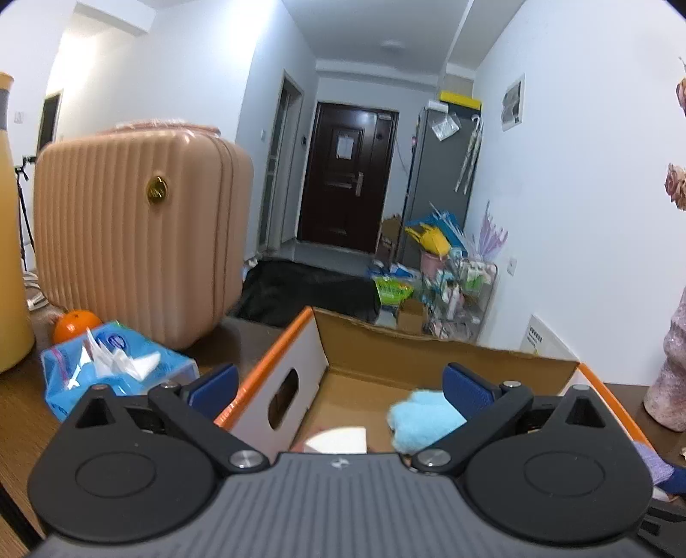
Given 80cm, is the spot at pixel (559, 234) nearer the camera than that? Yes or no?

No.

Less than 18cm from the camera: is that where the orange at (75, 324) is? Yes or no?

No.

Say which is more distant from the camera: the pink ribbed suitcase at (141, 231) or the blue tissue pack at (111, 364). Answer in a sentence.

Between the pink ribbed suitcase at (141, 231) and the blue tissue pack at (111, 364), the object deeper in the scene is the pink ribbed suitcase.

